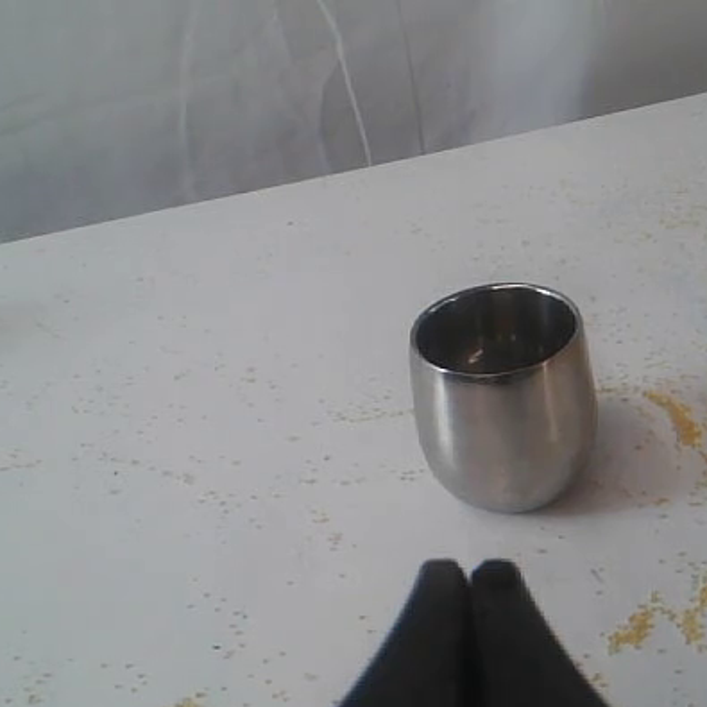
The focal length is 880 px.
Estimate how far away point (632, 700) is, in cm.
27.8
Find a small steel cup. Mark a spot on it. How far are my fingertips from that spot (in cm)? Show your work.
Where the fingertips would meet: at (467, 625), depth ≈ 12.0 cm
Small steel cup: at (500, 357), depth ≈ 36.7 cm
Ahead = object depth - fingertip depth = 36.7 - 12.0 = 24.7 cm
Right of the fingertips ≈ 1.7 cm
Down from the fingertips ≈ -4.6 cm
Straight-line distance = √(ahead² + right² + down²) = √(24.7² + 1.7² + (-4.6)²) = 25.2 cm
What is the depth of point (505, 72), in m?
0.729
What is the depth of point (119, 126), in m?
0.705
